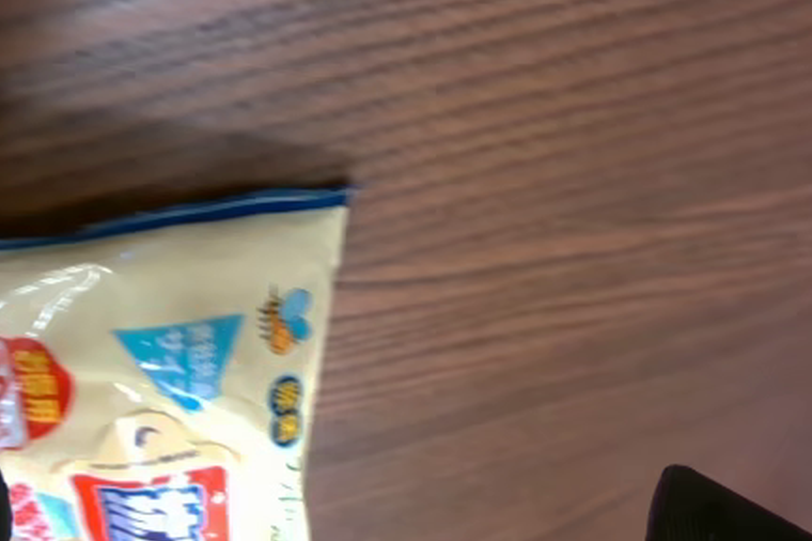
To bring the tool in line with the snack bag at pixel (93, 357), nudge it left.
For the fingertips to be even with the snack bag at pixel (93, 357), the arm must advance 5.1 cm.
